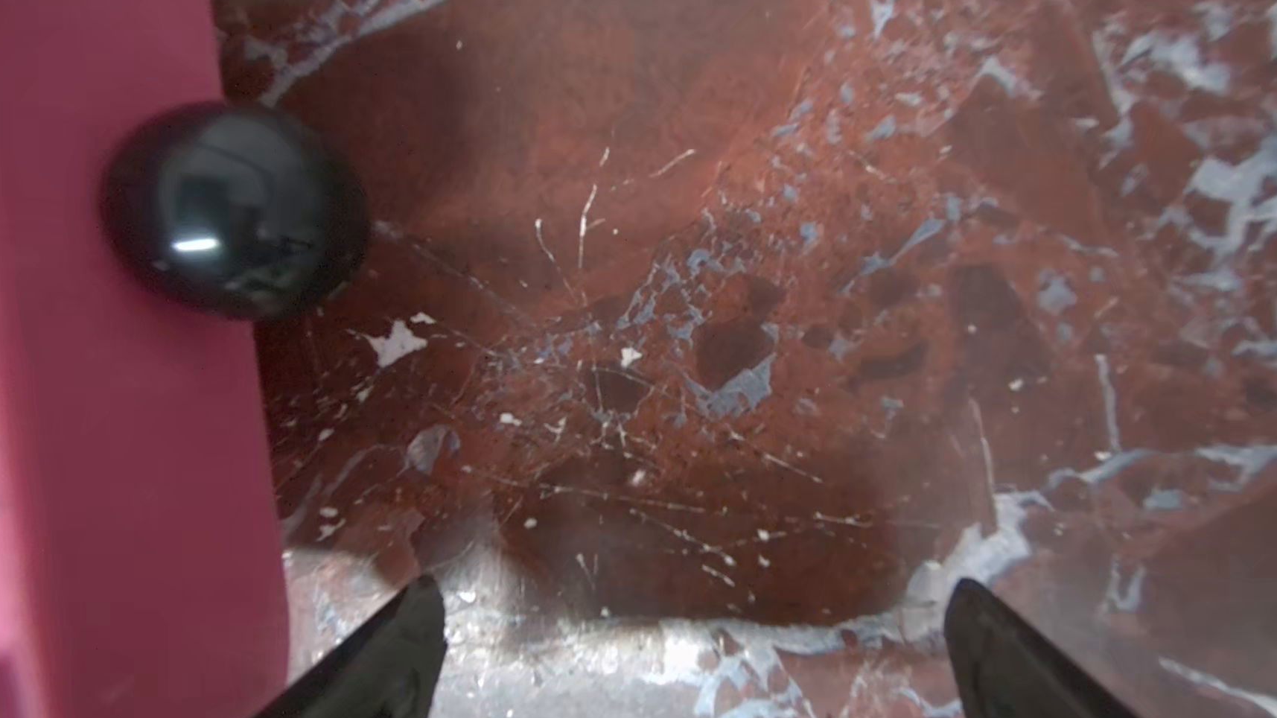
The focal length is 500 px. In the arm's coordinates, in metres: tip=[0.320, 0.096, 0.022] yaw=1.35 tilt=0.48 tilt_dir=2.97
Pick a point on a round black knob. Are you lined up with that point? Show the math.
Round black knob: at (231, 205)
Going straight down, the gripper lands at: (694, 562)
Gap right in the picture ≈ -0.062 m
Gap up in the picture ≈ 0.064 m
Picture right, in the arm's axes = (cos(yaw), sin(yaw)) = (cos(1.35), sin(1.35)) = (0.219, 0.976)
Picture up, in the arm's axes = (-sin(yaw), cos(yaw)) = (-0.976, 0.219)
Move = gap right × picture right + gap up × picture up = -0.062 × (0.219, 0.976) + 0.064 × (-0.976, 0.219) = (-0.076, -0.046) m
New position = tip + move = (0.320, 0.096) + (-0.076, -0.046) = (0.244, 0.050) m
Distance to move = √((-0.076)² + (-0.046)²) = 0.089 m
Lined up (within 0.02 m)? 0.089 ≥ 0.02, so no
